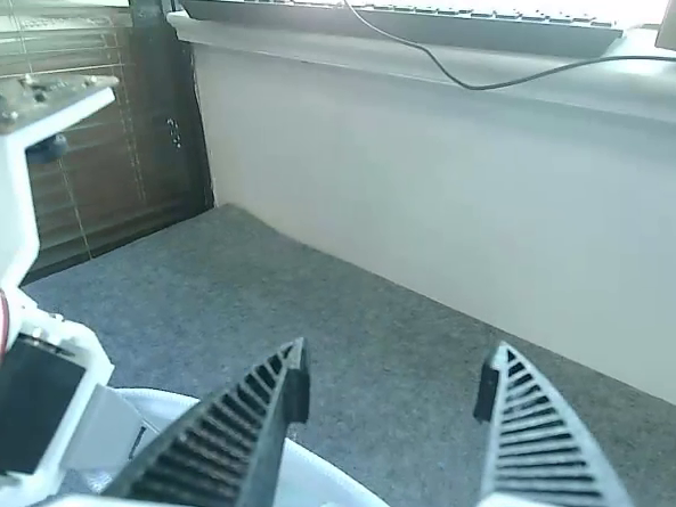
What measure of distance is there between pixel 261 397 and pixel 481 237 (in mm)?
437

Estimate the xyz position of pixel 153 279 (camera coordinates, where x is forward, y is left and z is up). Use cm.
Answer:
(61.2, 21.8, -3.1)

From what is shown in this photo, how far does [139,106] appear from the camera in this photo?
2.265ft

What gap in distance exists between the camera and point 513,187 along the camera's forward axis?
1.540 feet

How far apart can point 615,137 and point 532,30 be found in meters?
0.105

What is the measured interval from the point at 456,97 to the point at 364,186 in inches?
6.38

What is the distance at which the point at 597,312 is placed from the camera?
0.463 meters

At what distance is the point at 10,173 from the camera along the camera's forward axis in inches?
5.08

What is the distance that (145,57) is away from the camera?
0.673 m

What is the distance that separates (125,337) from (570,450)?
50.2 centimetres

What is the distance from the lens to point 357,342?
511mm

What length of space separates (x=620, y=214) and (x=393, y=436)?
25.8cm

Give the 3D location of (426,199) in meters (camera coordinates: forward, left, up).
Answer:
(0.542, -0.094, 0.057)

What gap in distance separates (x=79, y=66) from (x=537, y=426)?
26.96 inches

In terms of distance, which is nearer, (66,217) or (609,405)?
(609,405)

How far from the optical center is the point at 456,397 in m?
0.449

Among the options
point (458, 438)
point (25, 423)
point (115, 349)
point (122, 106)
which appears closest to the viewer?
point (25, 423)

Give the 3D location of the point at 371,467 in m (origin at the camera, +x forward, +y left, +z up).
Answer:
(0.390, -0.025, -0.163)

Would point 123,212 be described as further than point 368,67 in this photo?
Yes

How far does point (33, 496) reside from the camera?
131 millimetres

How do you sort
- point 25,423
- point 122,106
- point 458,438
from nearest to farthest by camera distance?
point 25,423, point 458,438, point 122,106

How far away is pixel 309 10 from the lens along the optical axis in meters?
0.492
